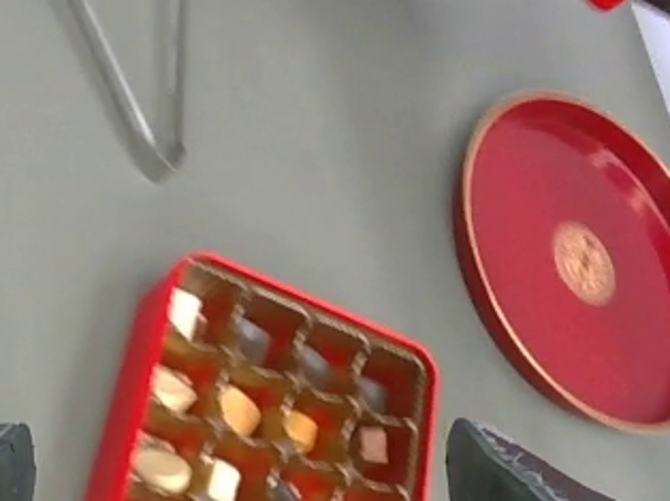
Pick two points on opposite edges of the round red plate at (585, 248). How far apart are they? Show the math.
Real span: about 30.0 cm
Edge pixels: (507, 103), (668, 425)
Span in the image = sqrt((668 - 507)^2 + (425 - 103)^2) = 360 px
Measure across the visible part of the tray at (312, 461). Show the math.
Real span: about 19.1 cm
Edge pixels: (112, 408), (423, 491)
Span in the image = sqrt((423 - 112)^2 + (491 - 408)^2) = 322 px
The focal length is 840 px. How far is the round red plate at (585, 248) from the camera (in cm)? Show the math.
Depth = focal length * real span / span in the image = 840 * 30.0 / 360 = 70.0 cm
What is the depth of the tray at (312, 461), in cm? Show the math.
Depth = focal length * real span / span in the image = 840 * 19.1 / 322 = 49.8 cm
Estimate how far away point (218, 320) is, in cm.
49.8
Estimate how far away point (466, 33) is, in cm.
73.3
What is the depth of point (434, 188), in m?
0.65
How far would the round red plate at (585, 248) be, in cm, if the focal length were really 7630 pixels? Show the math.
Depth = focal length * real span / span in the image = 7630 * 30.0 / 360 = 635.8 cm
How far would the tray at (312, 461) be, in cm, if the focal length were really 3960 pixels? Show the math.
Depth = focal length * real span / span in the image = 3960 * 19.1 / 322 = 234.9 cm
